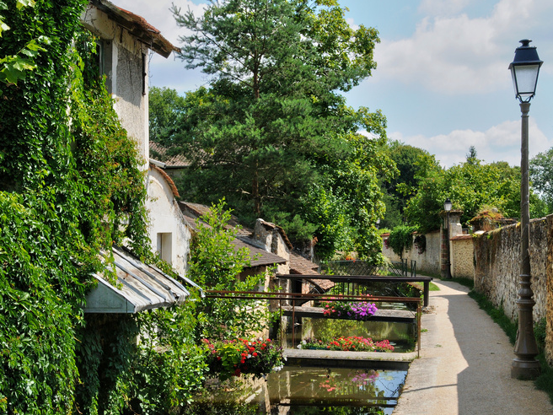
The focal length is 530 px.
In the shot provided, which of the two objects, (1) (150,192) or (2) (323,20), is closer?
(1) (150,192)

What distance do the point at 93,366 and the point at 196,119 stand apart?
15.5 meters

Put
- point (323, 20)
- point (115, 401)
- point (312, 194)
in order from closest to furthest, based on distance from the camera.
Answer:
point (115, 401)
point (312, 194)
point (323, 20)

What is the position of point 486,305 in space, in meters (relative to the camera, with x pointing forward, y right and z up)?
(16.73, 6.70, -3.13)

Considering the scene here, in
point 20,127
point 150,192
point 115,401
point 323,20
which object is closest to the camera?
point 20,127

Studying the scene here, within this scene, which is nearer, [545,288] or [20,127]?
[20,127]

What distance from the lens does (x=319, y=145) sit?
64.2ft

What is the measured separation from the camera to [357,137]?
2690 cm

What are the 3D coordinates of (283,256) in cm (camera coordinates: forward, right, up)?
(1758, 24, -162)

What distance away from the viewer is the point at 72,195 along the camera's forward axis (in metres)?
5.46

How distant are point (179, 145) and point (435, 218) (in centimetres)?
1860

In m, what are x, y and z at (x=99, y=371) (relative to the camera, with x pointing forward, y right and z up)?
(6.25, -2.10, -1.94)

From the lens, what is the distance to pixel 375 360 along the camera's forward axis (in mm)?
9818

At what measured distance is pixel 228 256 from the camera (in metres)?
10.1

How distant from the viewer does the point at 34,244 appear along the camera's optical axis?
4.72m

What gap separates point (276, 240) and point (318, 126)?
17.8ft

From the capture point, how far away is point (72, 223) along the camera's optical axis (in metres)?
5.37

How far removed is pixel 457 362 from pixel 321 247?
1342 centimetres

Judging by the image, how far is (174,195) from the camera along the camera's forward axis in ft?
31.4

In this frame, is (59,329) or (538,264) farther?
(538,264)

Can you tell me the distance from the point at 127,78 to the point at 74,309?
3.87 meters

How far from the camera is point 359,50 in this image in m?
28.1

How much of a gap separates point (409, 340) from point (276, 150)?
7.83 meters
